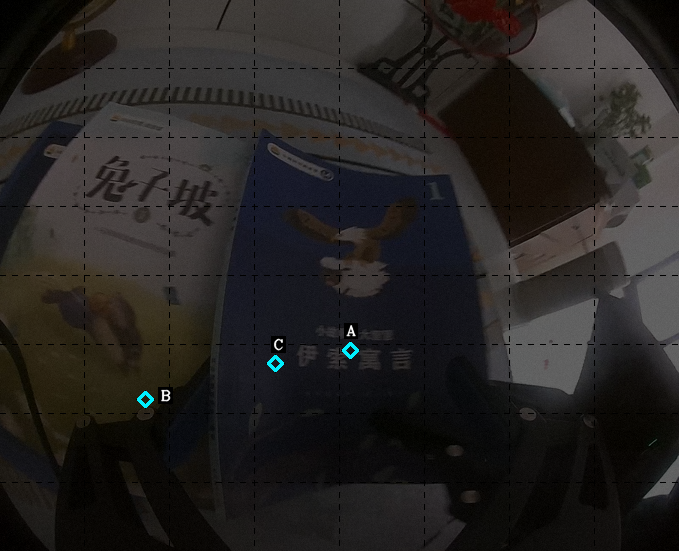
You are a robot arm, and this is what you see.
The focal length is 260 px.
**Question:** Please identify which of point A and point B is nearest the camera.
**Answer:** That's point B.

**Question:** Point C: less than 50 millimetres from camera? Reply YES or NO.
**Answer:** NO.

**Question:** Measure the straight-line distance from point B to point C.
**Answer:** Looks like 67 millimetres.

